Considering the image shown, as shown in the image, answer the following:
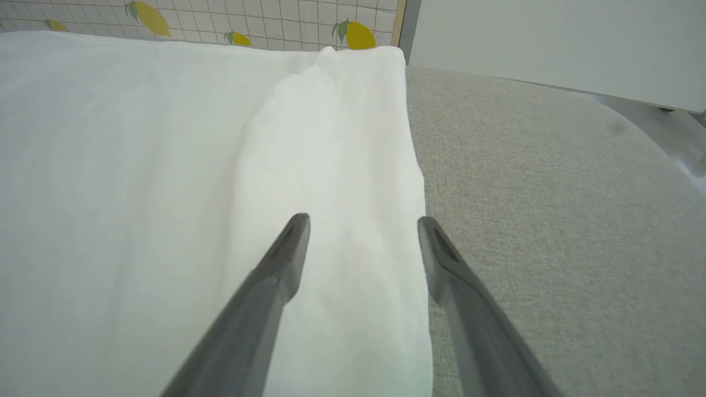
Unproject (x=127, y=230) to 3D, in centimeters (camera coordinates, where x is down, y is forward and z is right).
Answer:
(1.6, 12.8, -10.9)

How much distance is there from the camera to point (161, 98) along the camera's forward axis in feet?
0.66

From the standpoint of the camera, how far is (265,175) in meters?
0.14

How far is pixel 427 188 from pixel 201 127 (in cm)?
15.4

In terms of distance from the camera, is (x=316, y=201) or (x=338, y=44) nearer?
(x=316, y=201)

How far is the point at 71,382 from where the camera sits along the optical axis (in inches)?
3.57

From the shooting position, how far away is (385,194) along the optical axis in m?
0.15

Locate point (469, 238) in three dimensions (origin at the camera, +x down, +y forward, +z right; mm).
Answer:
(21, 142, 61)

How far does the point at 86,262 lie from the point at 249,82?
0.17 m

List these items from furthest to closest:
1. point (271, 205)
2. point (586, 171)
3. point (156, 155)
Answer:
1. point (586, 171)
2. point (156, 155)
3. point (271, 205)

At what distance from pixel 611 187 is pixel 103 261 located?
0.30 m

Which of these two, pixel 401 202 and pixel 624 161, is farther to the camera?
pixel 624 161

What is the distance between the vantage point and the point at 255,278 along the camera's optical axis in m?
0.07

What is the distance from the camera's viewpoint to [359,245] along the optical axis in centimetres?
13.2

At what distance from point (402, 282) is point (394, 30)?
0.76 m

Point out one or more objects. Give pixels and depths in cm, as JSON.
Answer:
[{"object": "white panel", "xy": [551, 44], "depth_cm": 82.5}, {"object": "garment", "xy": [166, 166], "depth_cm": 15.6}, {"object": "lemon-patterned tiled wall", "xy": [220, 21], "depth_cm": 73.2}]

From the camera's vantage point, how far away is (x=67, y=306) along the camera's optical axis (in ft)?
0.35

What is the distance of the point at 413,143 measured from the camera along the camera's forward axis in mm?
191
